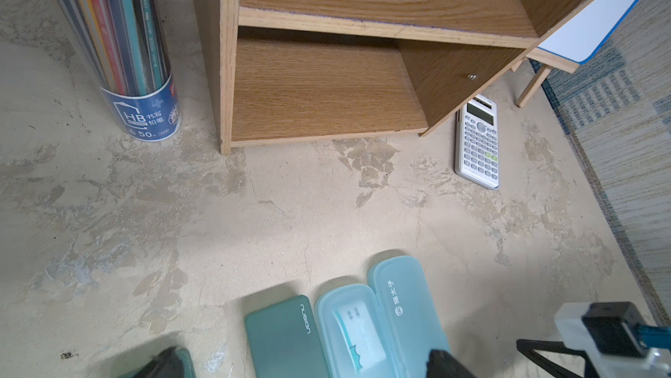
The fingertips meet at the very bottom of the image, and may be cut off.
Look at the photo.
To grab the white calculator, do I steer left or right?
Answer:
right
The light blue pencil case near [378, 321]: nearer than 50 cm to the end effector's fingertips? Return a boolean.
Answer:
true
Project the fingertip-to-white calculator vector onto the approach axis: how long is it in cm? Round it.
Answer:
34 cm
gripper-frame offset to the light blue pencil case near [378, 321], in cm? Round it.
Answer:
right: 8 cm / down: 14 cm / forward: 15 cm
